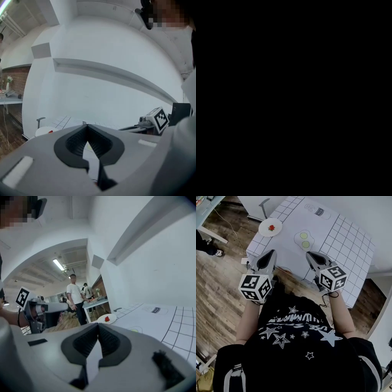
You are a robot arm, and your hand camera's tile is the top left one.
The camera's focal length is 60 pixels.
Input: camera to the plate near 42,132 distance pls
[inches]
Output: 8.4
Input: What distance separates the surface at 48,120 from the plate near 42,132? [inches]
Output: 27.2
Input: Say which is nearer to the lens: the surface at 74,69 or the surface at 132,104.
Output: surface at 74,69
Input: How far is the surface at 102,105 from where the picture was taken? [inches]
Output: 32.6
Input: Say how far the surface at 125,51 is from the surface at 92,80. [inches]
Output: 27.7
Input: What's the depth to the surface at 125,51? [inches]
Output: 28.7
Input: Using depth, how far is the surface at 74,69 from the surface at 102,105? [inches]
Output: 27.2
Input: Distance, the surface at 116,108 to the surface at 132,104? [inches]
Output: 11.1
